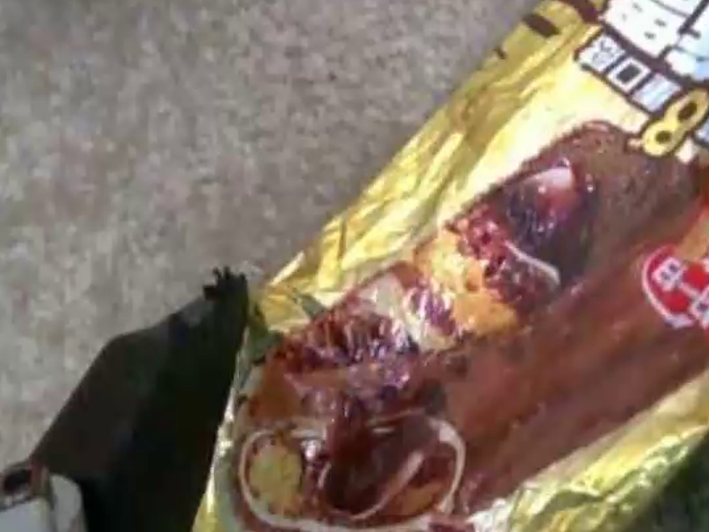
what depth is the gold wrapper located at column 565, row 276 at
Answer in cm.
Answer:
10.8 centimetres from the camera.
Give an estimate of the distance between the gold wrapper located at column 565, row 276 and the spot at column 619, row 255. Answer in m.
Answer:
Straight line: 0.009 metres.
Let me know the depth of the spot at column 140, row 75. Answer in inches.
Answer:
Estimated at 5.9 inches.
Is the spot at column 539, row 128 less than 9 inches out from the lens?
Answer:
yes
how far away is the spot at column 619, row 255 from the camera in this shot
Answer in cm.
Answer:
It's 10.5 centimetres away.
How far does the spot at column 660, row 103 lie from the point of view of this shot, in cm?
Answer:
Maybe 11.2 centimetres.
